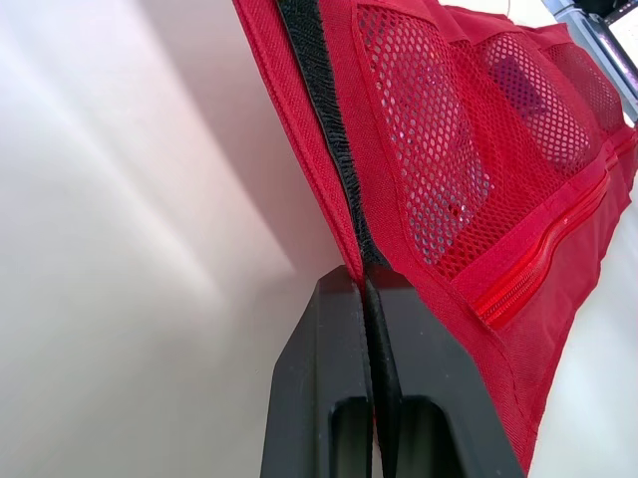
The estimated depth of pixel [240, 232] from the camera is 10 centimeters.
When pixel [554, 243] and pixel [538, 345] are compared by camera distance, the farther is pixel [554, 243].
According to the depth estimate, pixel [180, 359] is 8 centimeters from the camera.
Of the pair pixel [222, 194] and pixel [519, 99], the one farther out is pixel [519, 99].
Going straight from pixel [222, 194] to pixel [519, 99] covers 16 centimeters.
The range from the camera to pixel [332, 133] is 9 centimeters.
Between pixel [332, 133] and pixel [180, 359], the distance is 6 centimeters.
